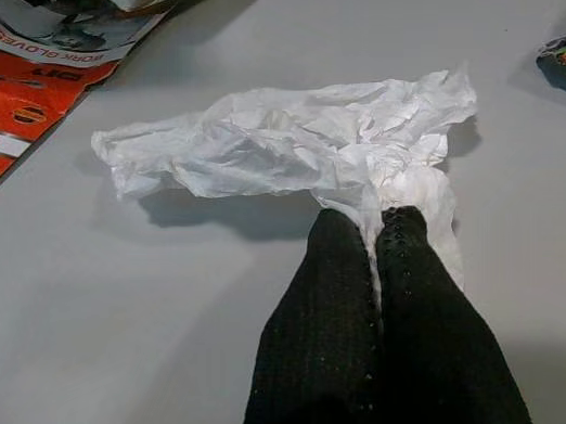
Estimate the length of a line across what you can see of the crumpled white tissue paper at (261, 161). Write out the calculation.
Real size ~ 9.2 cm
Endpoints: (96, 153), (441, 171)
Apparent size = sqrt((441 - 96)**2 + (171 - 153)**2) = 345 px
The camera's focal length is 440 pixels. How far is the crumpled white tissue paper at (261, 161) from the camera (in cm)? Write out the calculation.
Depth = focal length * real size / apparent size = 440 * 9.2 / 345 = 11.7 cm
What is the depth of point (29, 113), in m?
0.131
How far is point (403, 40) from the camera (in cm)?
18.1
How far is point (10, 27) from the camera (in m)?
0.161
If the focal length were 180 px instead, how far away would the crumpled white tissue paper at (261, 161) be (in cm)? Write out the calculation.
Depth = focal length * real size / apparent size = 180 * 9.2 / 345 = 4.8 cm
